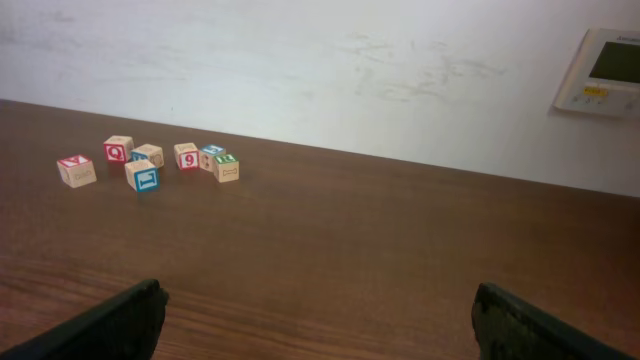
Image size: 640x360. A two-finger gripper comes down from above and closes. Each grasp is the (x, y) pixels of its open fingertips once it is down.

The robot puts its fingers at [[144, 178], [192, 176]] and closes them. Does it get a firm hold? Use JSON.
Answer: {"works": false, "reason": "finger_hits_object"}

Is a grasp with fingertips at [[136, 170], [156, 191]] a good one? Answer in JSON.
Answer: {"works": true}

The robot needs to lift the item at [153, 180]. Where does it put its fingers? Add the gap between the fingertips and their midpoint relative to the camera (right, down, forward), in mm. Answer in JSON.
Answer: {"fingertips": [[117, 181], [167, 179]], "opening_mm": 63, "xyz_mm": [-240, 2, 446]}

